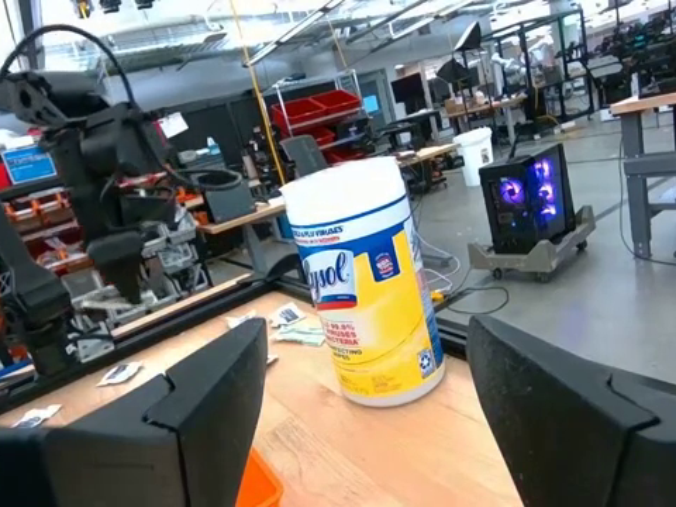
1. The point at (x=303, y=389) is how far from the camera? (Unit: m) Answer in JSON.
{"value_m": 0.49}
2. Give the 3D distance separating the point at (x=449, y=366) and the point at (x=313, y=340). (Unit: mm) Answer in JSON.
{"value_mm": 197}
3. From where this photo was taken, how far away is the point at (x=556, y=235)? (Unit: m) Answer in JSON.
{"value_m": 2.51}
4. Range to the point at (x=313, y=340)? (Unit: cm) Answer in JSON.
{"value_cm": 60}
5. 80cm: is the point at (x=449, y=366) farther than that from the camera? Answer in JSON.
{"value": false}
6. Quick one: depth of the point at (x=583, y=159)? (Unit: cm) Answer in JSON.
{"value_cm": 417}
